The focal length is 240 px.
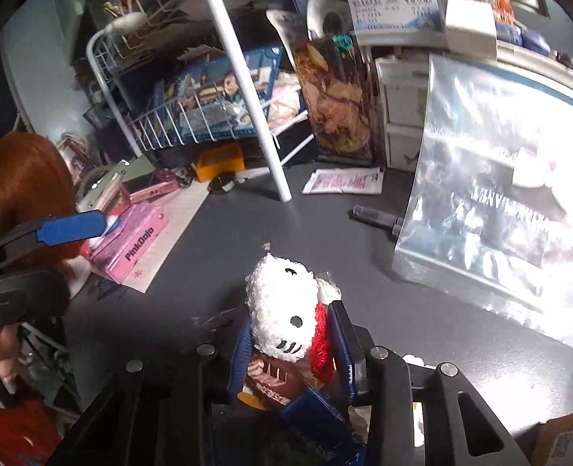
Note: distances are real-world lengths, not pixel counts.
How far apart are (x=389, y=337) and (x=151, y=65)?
57.1 cm

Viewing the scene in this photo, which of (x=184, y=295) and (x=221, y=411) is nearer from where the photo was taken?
(x=221, y=411)

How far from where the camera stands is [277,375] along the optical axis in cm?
10.6

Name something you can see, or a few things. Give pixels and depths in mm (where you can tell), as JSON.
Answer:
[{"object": "grey tabletop", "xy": [328, 244], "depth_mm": 202}, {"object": "white crocheted cat doll", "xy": [281, 311], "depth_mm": 100}, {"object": "white wire rack", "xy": [172, 123]}]

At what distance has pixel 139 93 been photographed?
0.365 metres

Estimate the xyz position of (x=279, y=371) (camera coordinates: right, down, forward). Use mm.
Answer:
(-4, 69, 107)

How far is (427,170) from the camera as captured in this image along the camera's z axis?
0.146 m

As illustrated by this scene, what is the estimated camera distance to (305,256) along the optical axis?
0.201 m

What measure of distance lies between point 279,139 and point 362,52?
0.137 m

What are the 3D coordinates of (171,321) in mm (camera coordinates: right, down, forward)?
(-104, 78, 188)

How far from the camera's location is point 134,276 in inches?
9.61

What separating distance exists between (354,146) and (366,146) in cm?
1.5

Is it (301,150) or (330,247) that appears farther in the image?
(301,150)

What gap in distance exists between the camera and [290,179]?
29.4 cm

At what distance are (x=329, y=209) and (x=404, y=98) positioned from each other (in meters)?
0.138

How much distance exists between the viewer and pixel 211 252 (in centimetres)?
23.8

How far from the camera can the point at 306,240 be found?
0.701 feet

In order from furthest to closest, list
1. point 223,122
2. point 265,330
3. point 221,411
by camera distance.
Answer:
point 223,122, point 221,411, point 265,330
